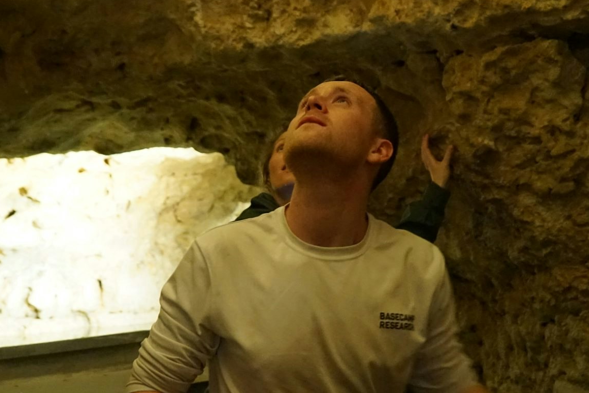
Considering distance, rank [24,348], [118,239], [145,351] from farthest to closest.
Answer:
[118,239], [24,348], [145,351]

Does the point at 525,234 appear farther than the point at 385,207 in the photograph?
No

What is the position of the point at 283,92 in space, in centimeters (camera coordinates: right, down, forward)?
(-4, -39, 335)

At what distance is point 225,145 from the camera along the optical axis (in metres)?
4.03

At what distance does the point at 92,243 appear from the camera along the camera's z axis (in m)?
6.27

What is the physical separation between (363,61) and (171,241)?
3865mm

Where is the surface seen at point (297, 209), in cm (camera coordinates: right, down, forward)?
(0, 2, 163)

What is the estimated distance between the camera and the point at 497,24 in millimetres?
2421

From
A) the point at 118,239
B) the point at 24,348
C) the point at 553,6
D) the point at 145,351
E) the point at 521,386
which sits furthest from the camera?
the point at 118,239

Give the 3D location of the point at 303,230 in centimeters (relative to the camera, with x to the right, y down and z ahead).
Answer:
(2, 6, 162)

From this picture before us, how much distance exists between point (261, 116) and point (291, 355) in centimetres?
218

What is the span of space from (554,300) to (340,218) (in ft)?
3.71

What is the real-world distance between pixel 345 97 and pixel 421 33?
988 mm

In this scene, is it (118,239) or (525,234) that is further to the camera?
(118,239)

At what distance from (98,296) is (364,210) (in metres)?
4.92

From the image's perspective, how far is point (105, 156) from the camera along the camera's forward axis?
20.2 ft

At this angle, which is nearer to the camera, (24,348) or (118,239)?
(24,348)

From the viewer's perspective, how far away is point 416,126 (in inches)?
114

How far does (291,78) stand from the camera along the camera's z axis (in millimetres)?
3210

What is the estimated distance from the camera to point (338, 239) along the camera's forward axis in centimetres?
162

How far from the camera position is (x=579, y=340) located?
96.2 inches

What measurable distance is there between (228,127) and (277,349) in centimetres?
243

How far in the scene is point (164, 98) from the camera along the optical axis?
3694mm
